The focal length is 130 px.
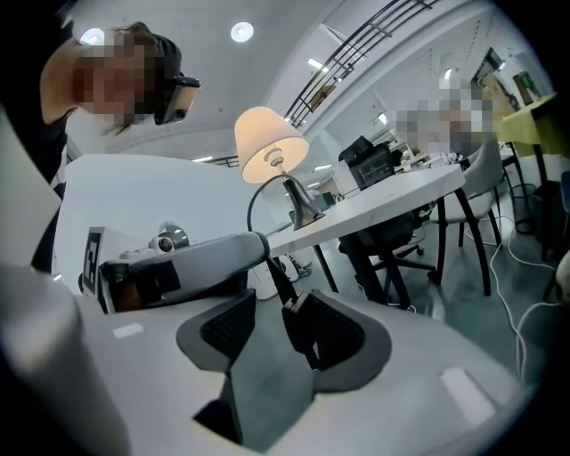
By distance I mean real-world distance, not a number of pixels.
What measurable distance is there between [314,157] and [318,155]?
13.4cm

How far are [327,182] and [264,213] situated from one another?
4310 millimetres

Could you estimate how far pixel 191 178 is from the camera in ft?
6.527

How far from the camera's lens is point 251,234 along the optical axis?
9.2cm

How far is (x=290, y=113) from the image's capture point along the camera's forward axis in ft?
10.909

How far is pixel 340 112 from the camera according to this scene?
225.2 cm

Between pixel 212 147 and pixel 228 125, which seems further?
pixel 212 147

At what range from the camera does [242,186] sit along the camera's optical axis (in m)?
2.554

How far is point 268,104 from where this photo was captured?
3843 millimetres

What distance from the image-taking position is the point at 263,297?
1.691 meters

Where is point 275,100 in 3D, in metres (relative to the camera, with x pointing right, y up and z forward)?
(-0.246, 4.399, 3.752)

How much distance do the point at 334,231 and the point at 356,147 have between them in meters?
1.224

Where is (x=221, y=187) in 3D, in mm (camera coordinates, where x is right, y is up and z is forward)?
(-1114, 685, 2290)

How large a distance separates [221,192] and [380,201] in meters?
2.520

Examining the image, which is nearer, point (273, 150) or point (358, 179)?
point (273, 150)

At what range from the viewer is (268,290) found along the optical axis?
67.02 inches

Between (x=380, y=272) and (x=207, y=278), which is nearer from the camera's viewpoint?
(x=207, y=278)

